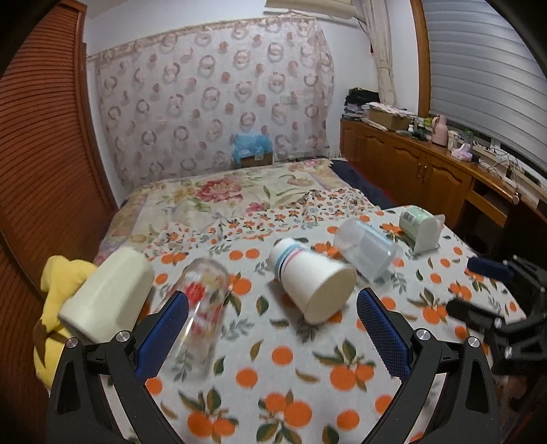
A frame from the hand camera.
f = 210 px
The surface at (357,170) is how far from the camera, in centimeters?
125.9 cm
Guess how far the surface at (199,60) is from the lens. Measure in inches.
51.7 in
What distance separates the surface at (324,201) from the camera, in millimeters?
964 mm
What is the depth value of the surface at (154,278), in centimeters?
27.2 cm
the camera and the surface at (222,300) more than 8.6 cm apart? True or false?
True
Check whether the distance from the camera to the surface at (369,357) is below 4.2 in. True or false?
False
